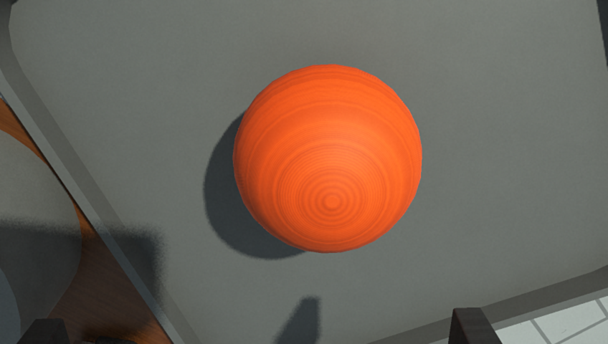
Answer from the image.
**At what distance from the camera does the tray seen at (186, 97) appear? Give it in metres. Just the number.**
0.172

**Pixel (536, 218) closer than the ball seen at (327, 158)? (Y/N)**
N

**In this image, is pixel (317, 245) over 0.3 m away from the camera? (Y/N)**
N

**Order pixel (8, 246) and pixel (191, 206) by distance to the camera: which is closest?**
pixel (8, 246)

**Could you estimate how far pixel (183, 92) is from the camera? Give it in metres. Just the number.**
0.171

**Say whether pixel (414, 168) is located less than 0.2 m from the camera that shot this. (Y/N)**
Y

